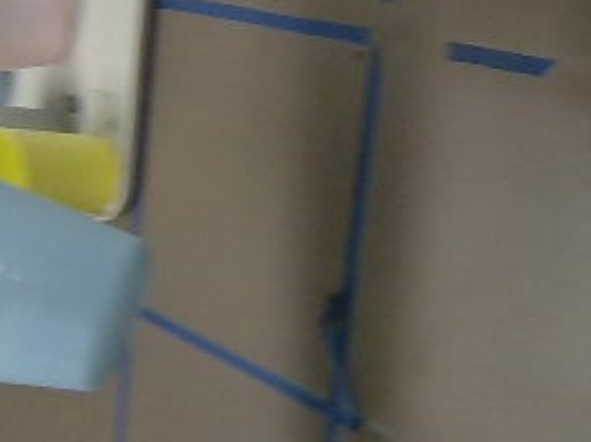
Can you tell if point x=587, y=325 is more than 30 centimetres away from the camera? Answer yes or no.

yes

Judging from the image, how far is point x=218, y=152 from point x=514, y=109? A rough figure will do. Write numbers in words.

twenty-seven centimetres

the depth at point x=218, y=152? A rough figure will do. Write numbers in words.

seventy-four centimetres

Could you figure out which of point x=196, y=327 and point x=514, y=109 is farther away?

point x=196, y=327

